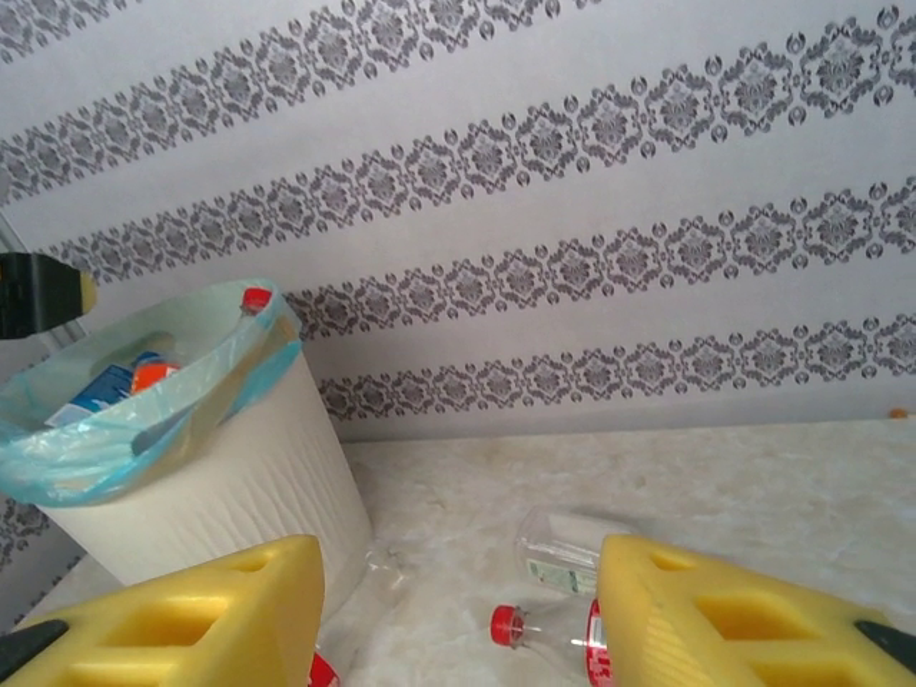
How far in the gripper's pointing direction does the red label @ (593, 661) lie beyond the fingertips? It's 18.9 cm.
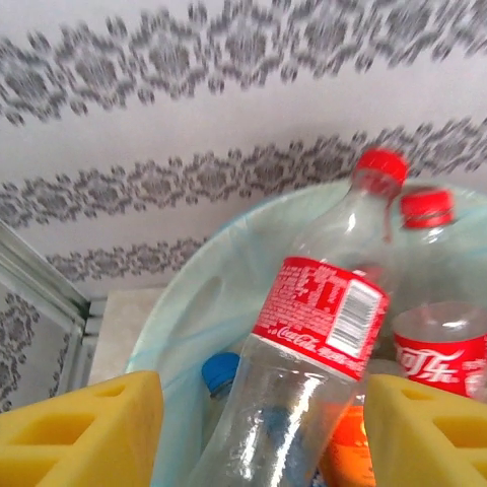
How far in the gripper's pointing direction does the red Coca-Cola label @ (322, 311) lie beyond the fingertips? It's 8.9 cm.
